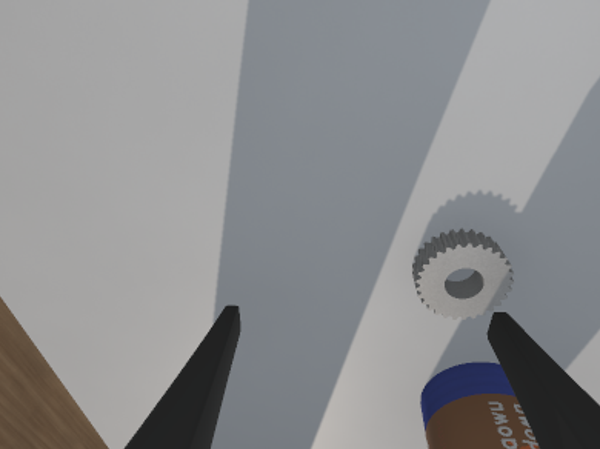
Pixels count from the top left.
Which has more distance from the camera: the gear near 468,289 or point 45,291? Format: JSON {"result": "point 45,291"}
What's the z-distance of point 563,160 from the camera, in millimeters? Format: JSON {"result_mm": 109}
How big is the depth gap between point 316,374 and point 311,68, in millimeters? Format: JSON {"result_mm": 64}
